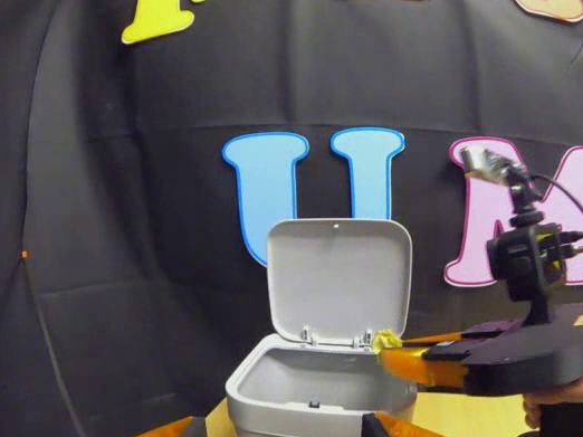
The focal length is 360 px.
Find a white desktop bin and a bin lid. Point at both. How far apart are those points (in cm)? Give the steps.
White desktop bin: pixel (307, 382), depth: about 53.1 cm
Bin lid: pixel (342, 259), depth: about 46.6 cm
Gap in the image plane: about 22.8 cm
Depth gap = 53.1 - 46.6 = 6.5 cm
Total distance = sqrt(gap in the image plane^2 + depth gap^2) = sqrt(22.8^2 + 6.5^2) = 23.7 cm
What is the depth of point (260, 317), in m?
0.754
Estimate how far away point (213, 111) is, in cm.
64.7
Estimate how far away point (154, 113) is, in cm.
65.8
